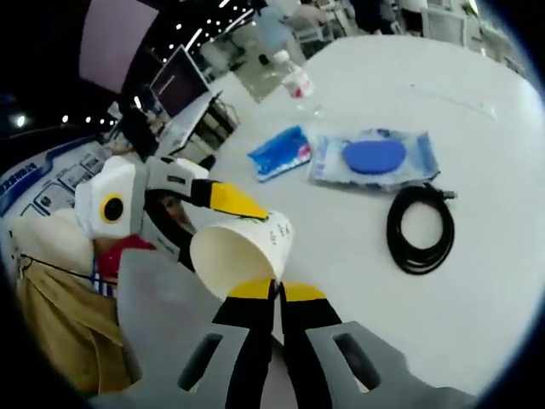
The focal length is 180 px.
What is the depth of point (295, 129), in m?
0.331
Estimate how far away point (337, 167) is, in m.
0.288
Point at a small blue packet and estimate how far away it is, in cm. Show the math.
Pixel: (286, 151)
Edges: (255, 164), (308, 140)
Size in pixels = sqrt((308 - 255)^2 + (164 - 140)^2) = 58 px
True size: about 11.9 cm
Depth = focal length * true size / size in pixels = 180 * 11.9 / 58 = 36.9 cm
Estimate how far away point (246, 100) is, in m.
1.813
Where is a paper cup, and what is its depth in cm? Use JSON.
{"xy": [235, 251], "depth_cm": 11.3}
